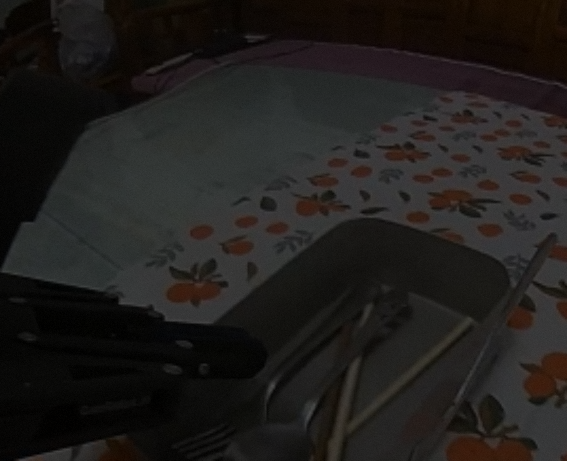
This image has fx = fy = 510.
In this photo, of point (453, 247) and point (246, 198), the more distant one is point (246, 198).
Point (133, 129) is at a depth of 804 millimeters.
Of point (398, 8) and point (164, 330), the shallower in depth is point (164, 330).
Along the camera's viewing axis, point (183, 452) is 255 millimeters out.
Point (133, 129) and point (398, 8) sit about 1017 millimeters from each other.
